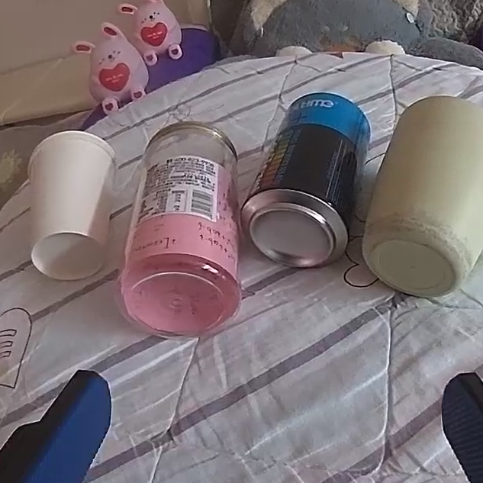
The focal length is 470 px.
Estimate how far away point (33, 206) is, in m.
0.30
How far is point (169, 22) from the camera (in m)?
0.93
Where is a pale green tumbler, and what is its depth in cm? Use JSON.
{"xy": [436, 197], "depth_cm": 23.0}
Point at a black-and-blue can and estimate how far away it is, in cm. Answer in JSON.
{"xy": [297, 210], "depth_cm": 25.9}
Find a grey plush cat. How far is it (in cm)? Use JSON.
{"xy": [378, 8], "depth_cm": 86.2}
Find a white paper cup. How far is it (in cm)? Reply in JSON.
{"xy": [72, 162], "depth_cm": 31.3}
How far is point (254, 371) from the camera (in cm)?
24.7
